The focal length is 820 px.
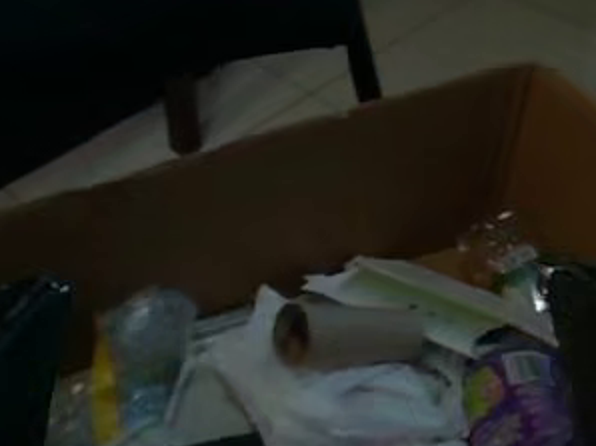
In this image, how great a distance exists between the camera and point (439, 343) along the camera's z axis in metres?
0.558

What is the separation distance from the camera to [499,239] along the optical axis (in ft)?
2.146

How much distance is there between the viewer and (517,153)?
2.132 feet

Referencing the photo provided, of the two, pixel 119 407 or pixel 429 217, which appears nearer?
pixel 119 407

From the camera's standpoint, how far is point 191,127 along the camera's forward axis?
52.48 inches

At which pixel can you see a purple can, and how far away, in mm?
[519,433], 501 mm

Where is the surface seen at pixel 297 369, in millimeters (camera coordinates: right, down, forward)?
(-1, 89, 512)

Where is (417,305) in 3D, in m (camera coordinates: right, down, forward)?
(0.082, 0.057, 0.590)

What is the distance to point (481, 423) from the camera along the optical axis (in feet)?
1.707

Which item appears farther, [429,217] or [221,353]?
[429,217]

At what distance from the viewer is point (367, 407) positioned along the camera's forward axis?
1.644 ft

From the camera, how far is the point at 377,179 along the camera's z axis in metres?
0.618

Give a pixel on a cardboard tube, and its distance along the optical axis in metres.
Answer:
(347,331), 0.521 metres

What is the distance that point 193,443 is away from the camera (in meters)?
0.529

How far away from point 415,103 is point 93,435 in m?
0.314

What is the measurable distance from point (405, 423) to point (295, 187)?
180mm

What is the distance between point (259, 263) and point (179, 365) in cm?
9.8

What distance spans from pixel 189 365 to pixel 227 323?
0.177 feet
